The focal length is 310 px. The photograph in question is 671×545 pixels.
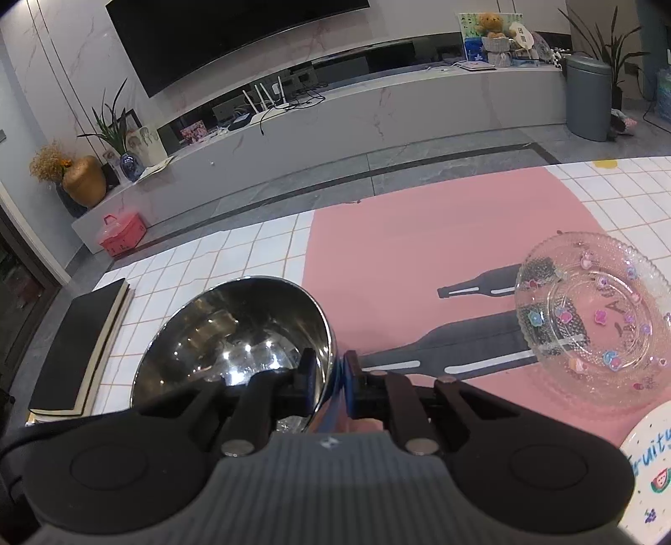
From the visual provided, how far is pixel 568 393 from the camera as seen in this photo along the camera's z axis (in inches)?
5.46

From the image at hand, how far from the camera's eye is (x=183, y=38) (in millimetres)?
1037

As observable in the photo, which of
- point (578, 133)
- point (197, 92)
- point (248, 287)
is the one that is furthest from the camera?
point (197, 92)

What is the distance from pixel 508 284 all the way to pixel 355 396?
6.81 inches

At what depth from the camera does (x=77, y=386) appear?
0.797 ft

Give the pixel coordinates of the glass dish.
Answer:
[595, 318]

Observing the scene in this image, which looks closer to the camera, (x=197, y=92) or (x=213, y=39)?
(x=213, y=39)

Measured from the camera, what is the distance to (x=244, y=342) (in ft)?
0.590

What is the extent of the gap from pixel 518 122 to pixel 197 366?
5.305 feet

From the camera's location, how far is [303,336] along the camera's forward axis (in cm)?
16.7

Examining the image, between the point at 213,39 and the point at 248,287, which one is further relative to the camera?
the point at 213,39

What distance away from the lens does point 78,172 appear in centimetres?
141.2

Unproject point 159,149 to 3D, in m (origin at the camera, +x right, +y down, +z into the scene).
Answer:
(-0.982, -0.761, 1.492)

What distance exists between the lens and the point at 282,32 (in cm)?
113.9

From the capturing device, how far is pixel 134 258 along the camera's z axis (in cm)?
144.7

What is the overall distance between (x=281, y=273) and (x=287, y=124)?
120.4cm

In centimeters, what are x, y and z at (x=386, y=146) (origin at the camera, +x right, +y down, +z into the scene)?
(25.2, -62.2, 132.8)
